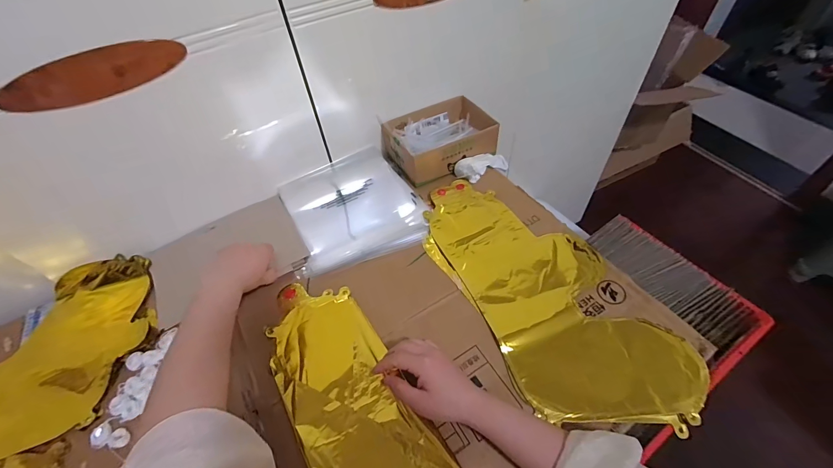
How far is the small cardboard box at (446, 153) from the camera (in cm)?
68.0
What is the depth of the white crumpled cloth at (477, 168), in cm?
66.6
